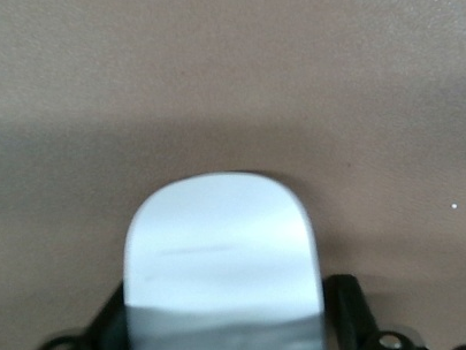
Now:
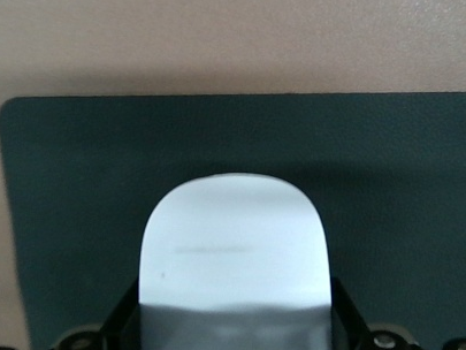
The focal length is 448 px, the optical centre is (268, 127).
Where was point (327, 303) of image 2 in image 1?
moved
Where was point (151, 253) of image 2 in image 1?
moved
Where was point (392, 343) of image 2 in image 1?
on the gripper
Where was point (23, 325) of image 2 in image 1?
out of view
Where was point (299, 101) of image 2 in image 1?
out of view
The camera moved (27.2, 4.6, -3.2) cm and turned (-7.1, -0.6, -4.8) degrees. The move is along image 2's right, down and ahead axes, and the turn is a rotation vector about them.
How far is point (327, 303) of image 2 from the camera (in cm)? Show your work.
Match in image 1: it moved, so can't triangulate
Depth by eye ~ 14.1 cm
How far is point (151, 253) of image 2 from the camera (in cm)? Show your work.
Match in image 1: it moved, so can't triangulate
Depth by eye ~ 13.9 cm
